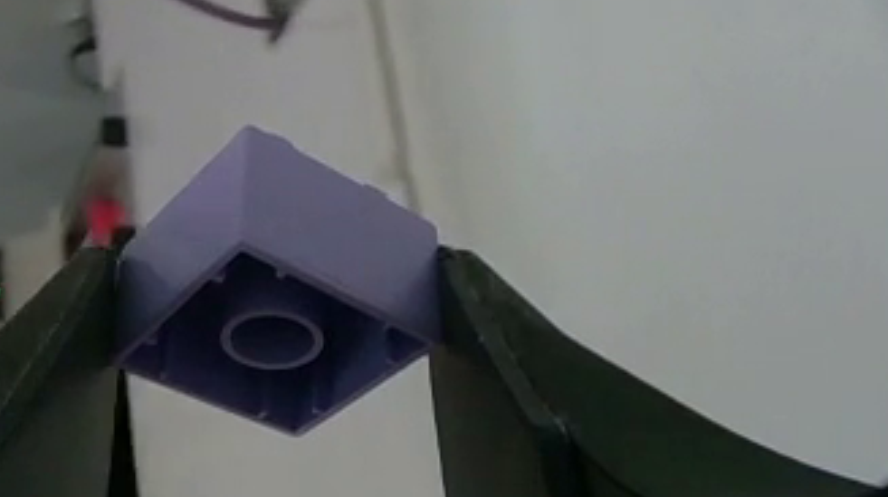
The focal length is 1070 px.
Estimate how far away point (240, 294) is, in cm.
13.3
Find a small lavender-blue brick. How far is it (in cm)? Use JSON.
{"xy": [281, 291], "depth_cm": 13.4}
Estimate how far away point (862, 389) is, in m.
0.256
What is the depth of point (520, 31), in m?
0.397
